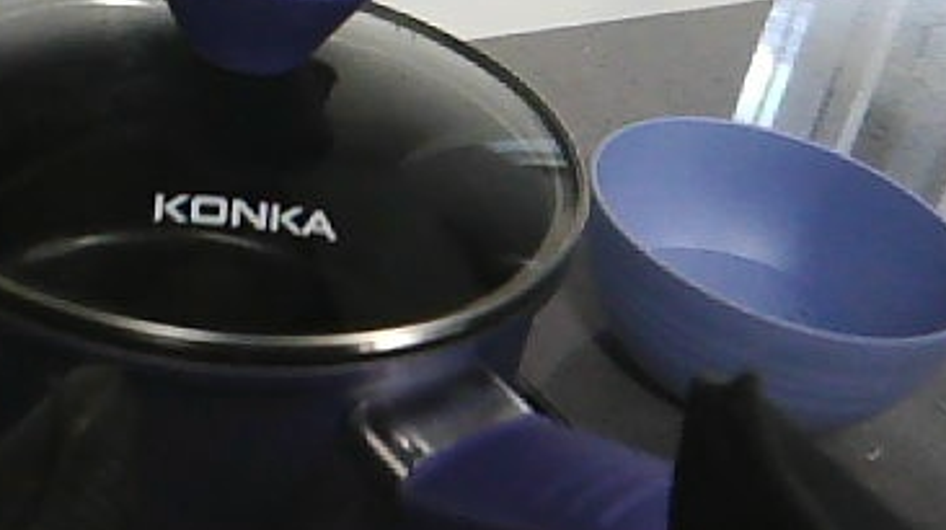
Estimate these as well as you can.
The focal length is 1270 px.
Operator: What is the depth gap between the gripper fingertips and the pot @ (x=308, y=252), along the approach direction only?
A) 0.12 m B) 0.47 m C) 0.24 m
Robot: A
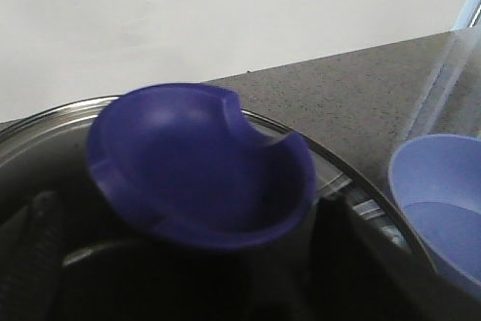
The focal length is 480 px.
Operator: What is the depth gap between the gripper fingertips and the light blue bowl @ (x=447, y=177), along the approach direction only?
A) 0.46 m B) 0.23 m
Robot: B
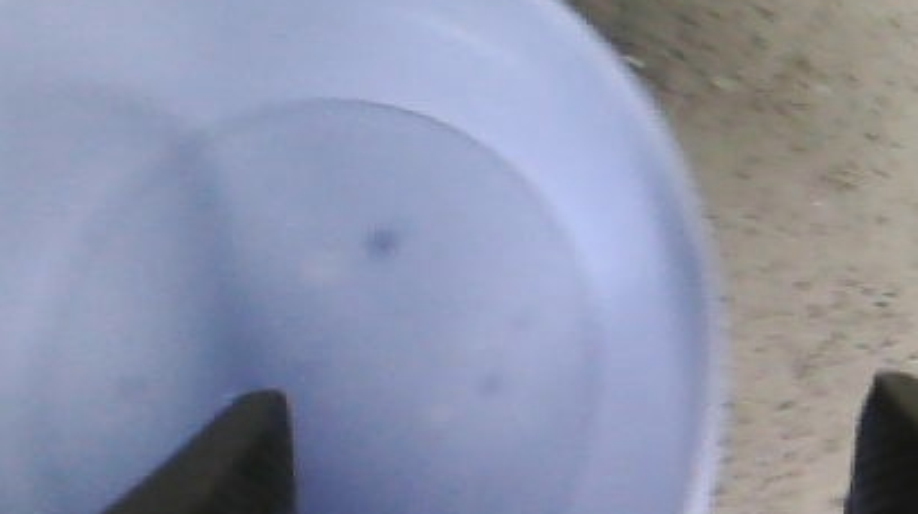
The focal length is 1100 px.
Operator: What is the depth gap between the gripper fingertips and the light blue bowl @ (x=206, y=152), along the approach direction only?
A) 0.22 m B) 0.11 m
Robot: B
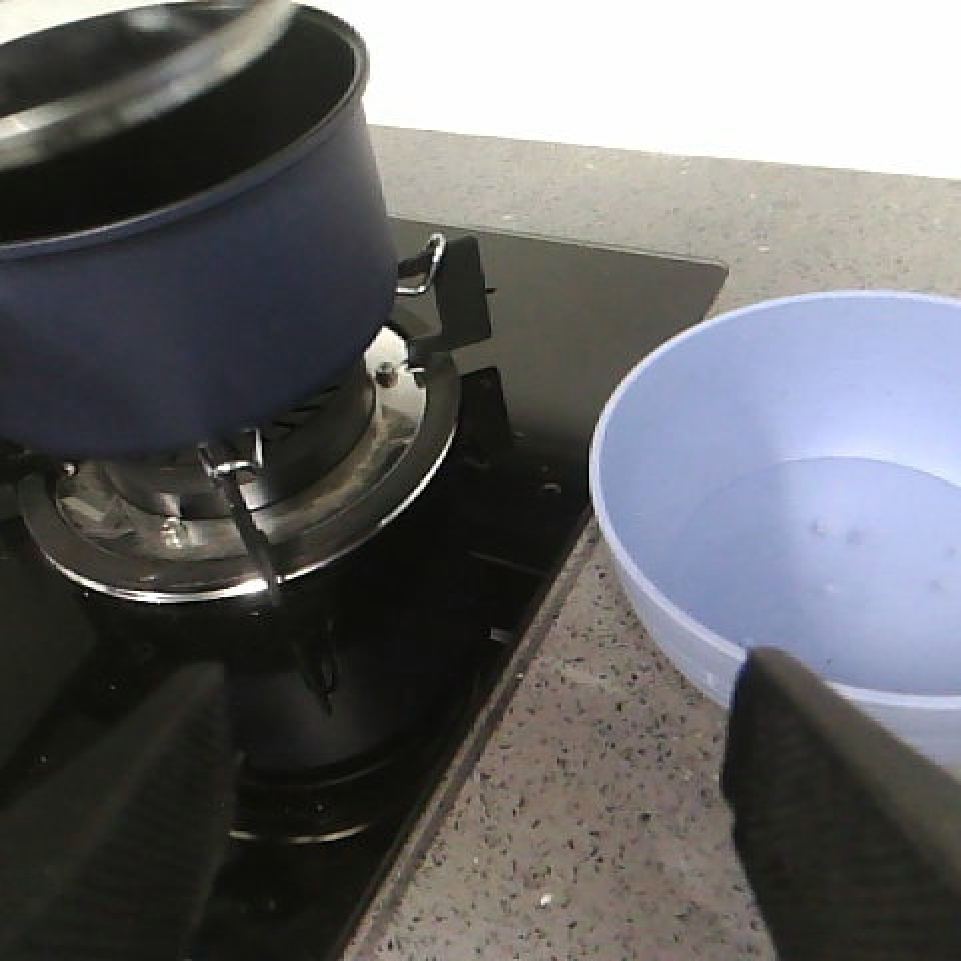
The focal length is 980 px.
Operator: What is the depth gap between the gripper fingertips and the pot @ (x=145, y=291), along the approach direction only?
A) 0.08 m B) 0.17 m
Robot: B
